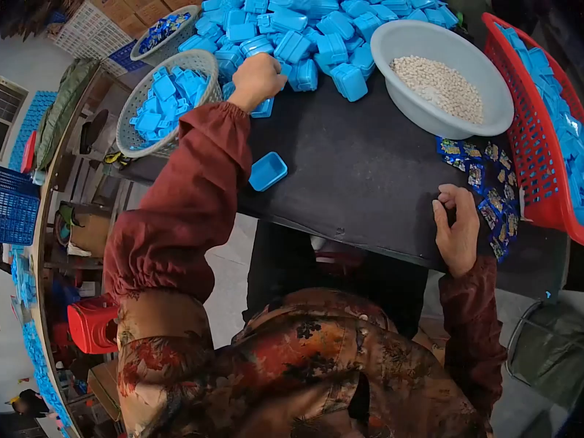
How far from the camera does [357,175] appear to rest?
31.6 centimetres

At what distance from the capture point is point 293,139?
34.8 cm

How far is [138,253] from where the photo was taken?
6.69 inches

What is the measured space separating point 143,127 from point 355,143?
0.377 m

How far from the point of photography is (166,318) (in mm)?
154

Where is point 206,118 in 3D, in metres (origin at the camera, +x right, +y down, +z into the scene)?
(-0.094, -0.113, 0.220)

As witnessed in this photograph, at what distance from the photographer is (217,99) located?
1.027ft

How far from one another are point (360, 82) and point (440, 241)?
26.3cm

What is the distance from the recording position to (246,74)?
0.839 ft

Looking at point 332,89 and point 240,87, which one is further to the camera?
point 332,89

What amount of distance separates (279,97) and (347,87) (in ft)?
0.417

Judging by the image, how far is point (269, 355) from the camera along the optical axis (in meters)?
0.174

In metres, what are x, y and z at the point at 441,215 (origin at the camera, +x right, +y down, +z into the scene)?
(0.198, -0.005, 0.249)

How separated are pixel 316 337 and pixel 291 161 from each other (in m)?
0.253

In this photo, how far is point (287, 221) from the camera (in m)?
0.329

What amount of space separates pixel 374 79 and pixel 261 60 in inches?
8.27

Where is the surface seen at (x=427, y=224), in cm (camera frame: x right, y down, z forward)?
(19.5, 0.6, 28.0)

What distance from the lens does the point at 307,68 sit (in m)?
0.319

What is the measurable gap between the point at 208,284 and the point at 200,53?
377 mm
